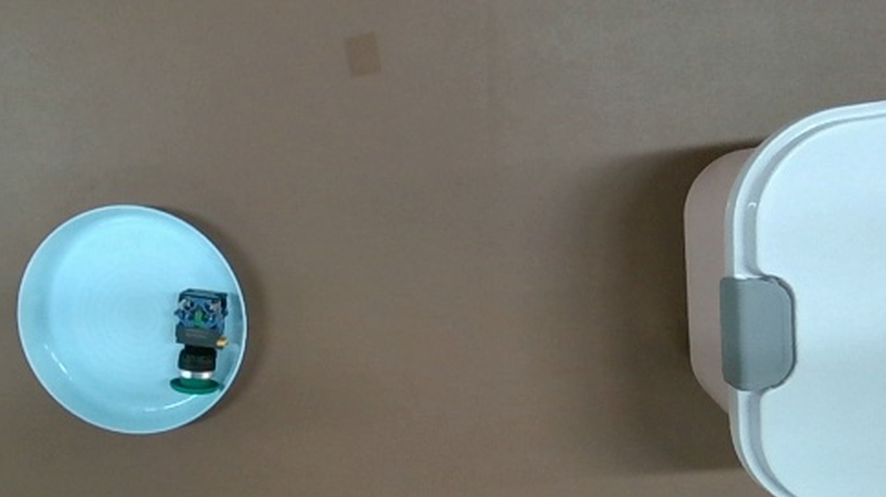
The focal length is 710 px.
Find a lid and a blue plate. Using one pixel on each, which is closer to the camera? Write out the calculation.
Lid: at (824, 222), depth ≈ 38.0 cm
Blue plate: at (103, 285), depth ≈ 56.9 cm
Comparison: 38.0 < 56.9
Closer: lid
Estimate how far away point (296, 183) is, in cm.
54.9
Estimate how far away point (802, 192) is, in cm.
37.8
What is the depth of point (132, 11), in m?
0.537
